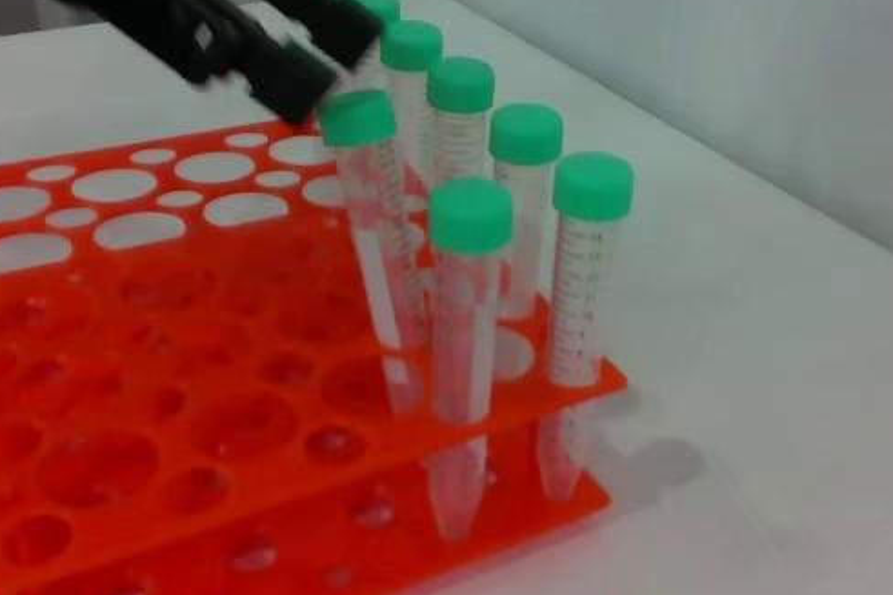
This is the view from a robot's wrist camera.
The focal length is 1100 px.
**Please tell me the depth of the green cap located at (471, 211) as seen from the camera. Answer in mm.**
284

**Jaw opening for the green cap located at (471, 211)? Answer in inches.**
0.8

